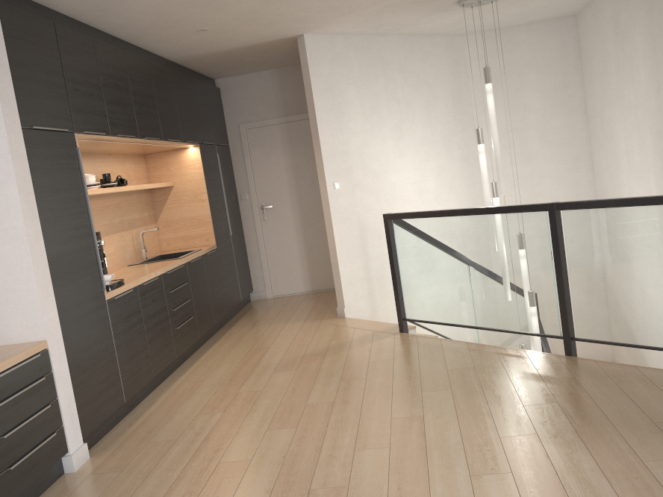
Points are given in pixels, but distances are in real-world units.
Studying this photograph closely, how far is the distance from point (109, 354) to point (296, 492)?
180cm

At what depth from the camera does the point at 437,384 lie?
13.6 ft

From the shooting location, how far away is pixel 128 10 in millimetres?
4470

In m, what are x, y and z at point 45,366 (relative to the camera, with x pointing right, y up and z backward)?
(-1.52, -0.63, -3.49)

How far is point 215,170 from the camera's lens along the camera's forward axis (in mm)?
7176

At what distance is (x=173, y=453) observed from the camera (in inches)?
145

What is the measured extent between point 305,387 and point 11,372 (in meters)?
1.92

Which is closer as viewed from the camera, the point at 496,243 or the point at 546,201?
the point at 496,243

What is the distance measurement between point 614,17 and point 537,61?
1320mm

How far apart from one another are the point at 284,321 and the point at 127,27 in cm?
315

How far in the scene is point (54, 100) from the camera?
395cm

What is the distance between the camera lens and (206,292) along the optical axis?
6.31 meters

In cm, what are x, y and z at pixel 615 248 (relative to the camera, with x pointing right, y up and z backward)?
(169, 0, -398)

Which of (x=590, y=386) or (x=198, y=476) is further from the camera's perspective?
(x=590, y=386)

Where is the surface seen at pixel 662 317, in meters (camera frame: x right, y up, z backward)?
(1.89, -0.39, -3.84)

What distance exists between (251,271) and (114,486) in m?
4.83

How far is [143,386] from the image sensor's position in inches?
188

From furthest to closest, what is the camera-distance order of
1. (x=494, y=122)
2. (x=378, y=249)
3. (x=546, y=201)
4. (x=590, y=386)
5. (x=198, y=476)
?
(x=546, y=201), (x=378, y=249), (x=494, y=122), (x=590, y=386), (x=198, y=476)

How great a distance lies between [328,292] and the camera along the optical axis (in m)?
7.86

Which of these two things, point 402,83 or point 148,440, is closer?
point 148,440

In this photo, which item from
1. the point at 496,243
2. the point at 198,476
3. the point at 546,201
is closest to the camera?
the point at 198,476

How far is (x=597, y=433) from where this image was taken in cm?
317

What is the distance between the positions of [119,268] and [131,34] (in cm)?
201
